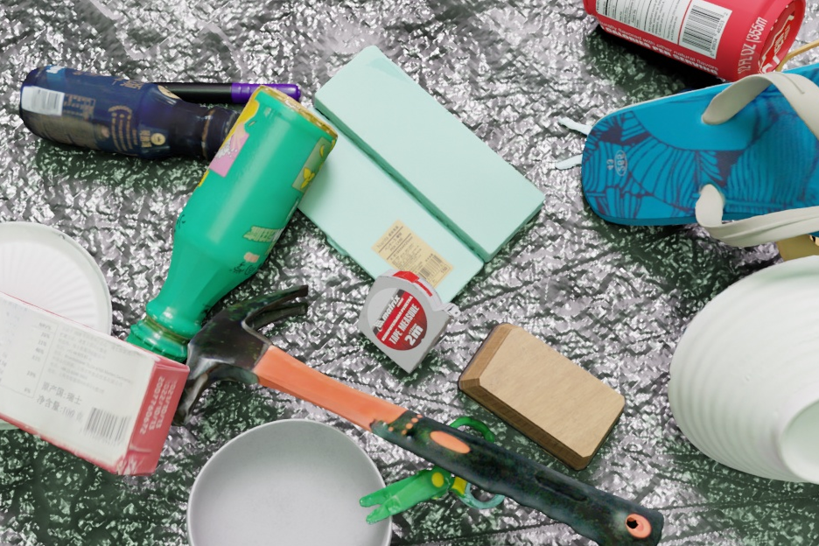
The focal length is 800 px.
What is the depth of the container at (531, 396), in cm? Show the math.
Opposite edges: (477, 349), (606, 437)
Actual size: about 10.9 cm
Size in the image = sqrt((606 - 477)^2 + (437 - 349)^2) = 156 px
Depth = focal length * actual size / size in the image = 800 * 10.9 / 156 = 55.9 cm
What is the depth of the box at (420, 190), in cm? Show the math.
Opposite edges: (314, 95), (497, 253)
Actual size: about 18.4 cm
Size in the image = sqrt((497 - 314)^2 + (253 - 95)^2) = 242 px
Depth = focal length * actual size / size in the image = 800 * 18.4 / 242 = 60.8 cm
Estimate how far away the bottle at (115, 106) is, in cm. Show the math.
Opposite edges: (20, 98), (226, 136)
Actual size: about 15.8 cm
Size in the image = sqrt((226 - 20)^2 + (136 - 98)^2) = 209 px
Depth = focal length * actual size / size in the image = 800 * 15.8 / 209 = 60.5 cm
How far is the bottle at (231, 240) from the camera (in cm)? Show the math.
Opposite edges: (301, 105), (153, 352)
Actual size: about 20.7 cm
Size in the image = sqrt((301 - 153)^2 + (352 - 105)^2) = 288 px
Depth = focal length * actual size / size in the image = 800 * 20.7 / 288 = 57.5 cm
